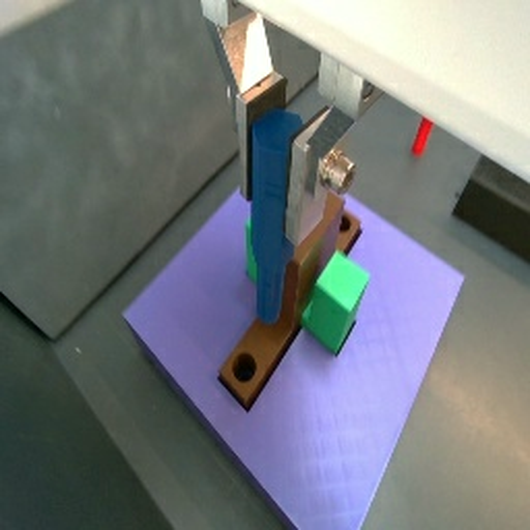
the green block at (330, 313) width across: 3 centimetres
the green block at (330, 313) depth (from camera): 25 centimetres
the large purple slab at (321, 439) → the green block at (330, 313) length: 7 centimetres
